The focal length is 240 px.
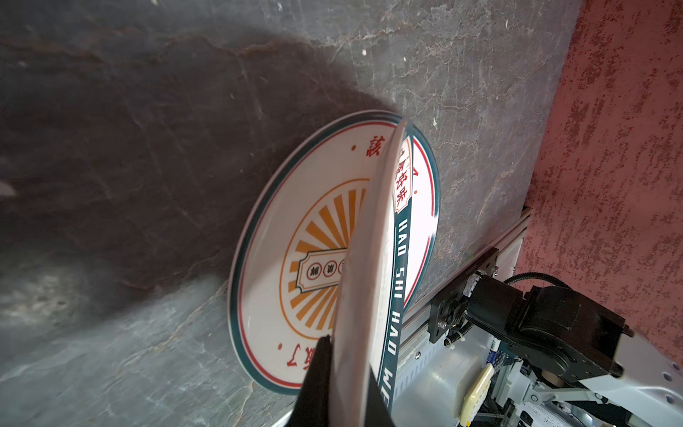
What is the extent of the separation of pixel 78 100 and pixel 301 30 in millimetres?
88

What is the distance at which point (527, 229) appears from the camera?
567 millimetres

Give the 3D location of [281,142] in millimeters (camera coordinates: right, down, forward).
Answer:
(-29, -33, 122)

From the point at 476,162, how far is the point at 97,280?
0.330 metres

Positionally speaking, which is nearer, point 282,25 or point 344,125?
point 282,25

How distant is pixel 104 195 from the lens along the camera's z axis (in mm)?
85

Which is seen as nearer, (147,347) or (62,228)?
(62,228)

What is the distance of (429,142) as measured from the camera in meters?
0.209

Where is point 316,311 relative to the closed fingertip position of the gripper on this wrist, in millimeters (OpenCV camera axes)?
(-16, 12, 65)

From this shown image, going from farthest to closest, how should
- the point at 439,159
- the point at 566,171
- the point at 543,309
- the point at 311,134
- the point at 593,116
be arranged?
the point at 566,171, the point at 593,116, the point at 543,309, the point at 439,159, the point at 311,134

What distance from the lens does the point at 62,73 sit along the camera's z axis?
0.072 metres

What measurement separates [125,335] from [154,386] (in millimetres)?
32

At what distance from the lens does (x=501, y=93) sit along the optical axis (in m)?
0.276

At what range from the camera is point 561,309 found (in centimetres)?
26.4

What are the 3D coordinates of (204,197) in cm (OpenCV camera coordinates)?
(-5.9, -0.6, 10.5)

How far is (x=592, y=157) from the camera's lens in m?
0.458

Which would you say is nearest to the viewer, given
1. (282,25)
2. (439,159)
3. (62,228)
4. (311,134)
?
(62,228)

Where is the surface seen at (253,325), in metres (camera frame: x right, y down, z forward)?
(-0.048, 0.059, 0.133)

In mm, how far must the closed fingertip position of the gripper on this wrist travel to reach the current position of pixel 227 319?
69

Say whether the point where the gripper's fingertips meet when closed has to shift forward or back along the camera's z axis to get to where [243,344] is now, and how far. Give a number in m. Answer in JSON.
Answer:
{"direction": "forward", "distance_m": 0.037}

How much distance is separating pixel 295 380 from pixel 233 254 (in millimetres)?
98

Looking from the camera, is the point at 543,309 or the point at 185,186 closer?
the point at 185,186

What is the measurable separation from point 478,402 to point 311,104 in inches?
32.10

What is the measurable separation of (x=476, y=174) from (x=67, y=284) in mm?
344

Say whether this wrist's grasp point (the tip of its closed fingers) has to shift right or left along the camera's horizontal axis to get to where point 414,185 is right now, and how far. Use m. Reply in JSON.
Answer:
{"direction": "right", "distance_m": 0.060}

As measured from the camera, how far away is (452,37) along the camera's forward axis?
190mm

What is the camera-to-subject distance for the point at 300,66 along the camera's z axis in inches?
4.62
